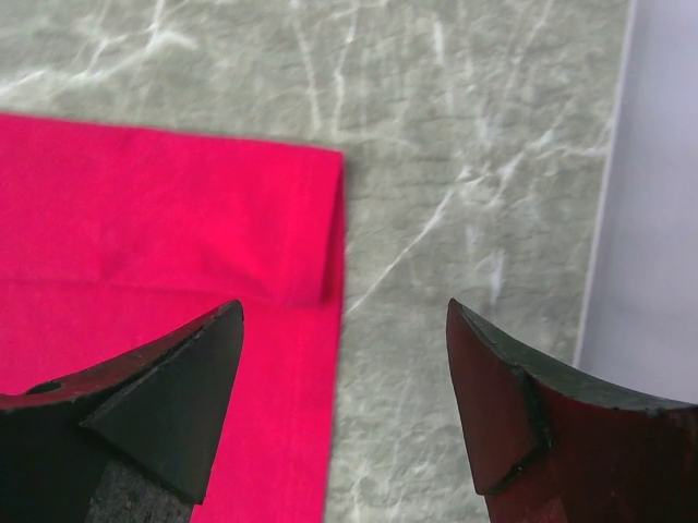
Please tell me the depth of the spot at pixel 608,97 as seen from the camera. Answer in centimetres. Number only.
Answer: 24.8
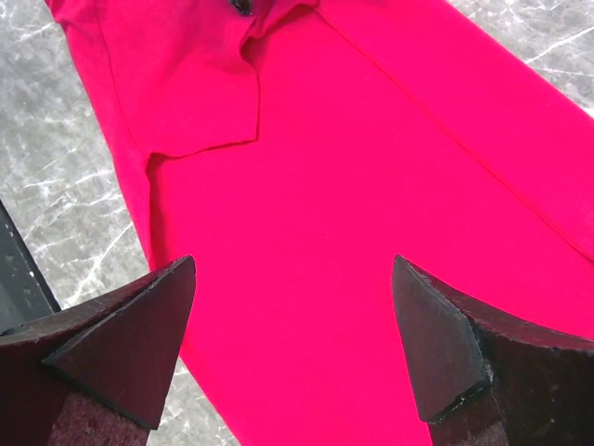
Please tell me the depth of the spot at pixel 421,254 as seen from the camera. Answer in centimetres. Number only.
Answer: 29.0
